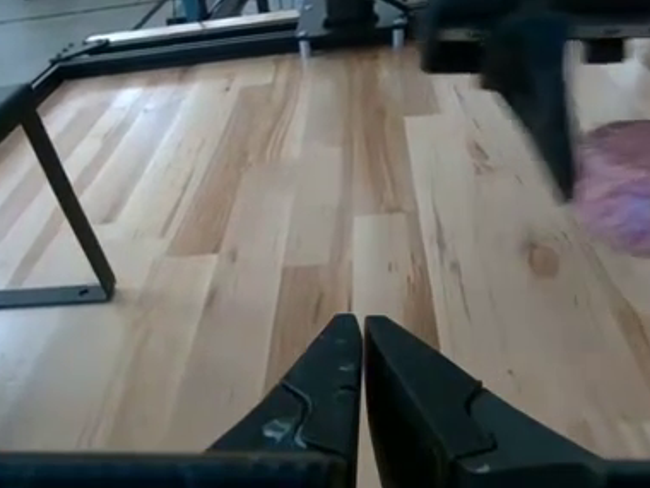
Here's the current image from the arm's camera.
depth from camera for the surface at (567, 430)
23.6 centimetres
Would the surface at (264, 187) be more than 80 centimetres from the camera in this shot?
nope
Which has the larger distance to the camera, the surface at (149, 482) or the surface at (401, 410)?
the surface at (401, 410)
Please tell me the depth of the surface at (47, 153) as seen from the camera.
28.1 centimetres
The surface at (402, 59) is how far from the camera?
60.6 centimetres
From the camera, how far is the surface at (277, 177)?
43.5 centimetres
